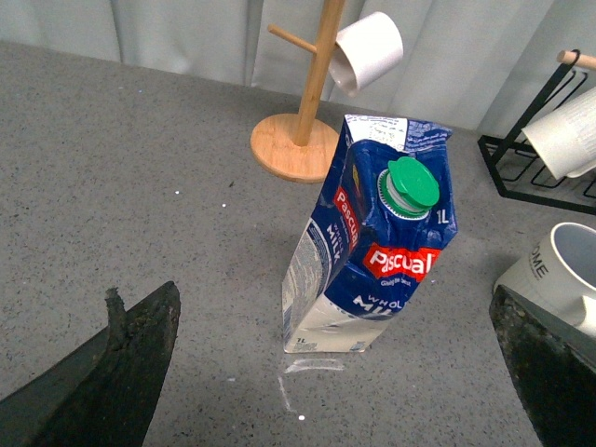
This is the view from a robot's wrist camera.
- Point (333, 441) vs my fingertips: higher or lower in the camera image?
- lower
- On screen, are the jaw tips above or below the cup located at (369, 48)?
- below
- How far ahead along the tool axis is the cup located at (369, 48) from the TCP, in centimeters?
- 36.1 cm
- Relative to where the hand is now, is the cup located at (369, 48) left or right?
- right
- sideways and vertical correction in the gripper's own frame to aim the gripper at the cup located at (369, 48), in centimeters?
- 6.8 cm right, 3.6 cm up
